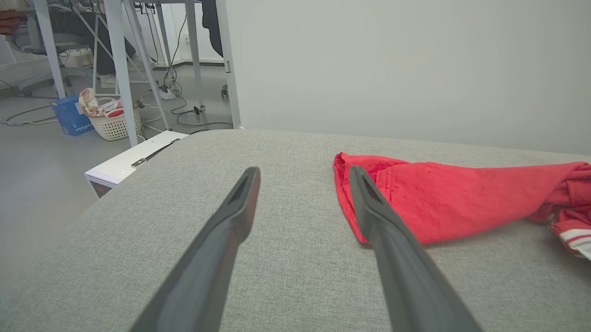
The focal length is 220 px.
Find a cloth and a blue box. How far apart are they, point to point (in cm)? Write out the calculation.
Cloth: pixel (452, 201), depth ≈ 24.5 cm
Blue box: pixel (72, 119), depth ≈ 121.0 cm
Gap in the image plane ≈ 144.8 cm
Depth gap = 121.0 - 24.5 = 96.5 cm
Straight-line distance = √(gap in the image plane² + depth gap²) = √(144.8² + 96.5²) = 174.0 cm
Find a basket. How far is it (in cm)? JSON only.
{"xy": [109, 127], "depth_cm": 116.9}
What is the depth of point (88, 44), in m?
1.822
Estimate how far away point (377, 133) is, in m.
0.684
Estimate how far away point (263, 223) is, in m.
0.257
